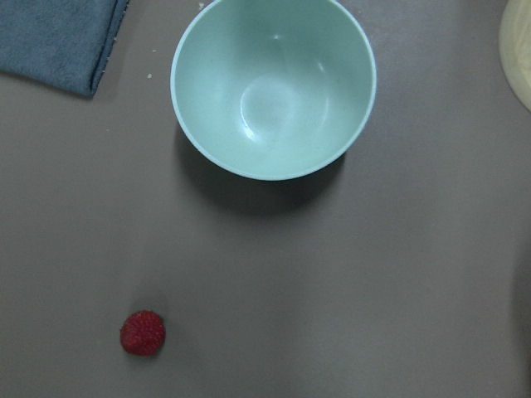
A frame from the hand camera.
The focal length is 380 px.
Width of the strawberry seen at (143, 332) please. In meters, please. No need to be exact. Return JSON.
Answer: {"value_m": 0.03}
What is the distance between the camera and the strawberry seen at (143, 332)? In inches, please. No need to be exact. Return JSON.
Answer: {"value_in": 11}
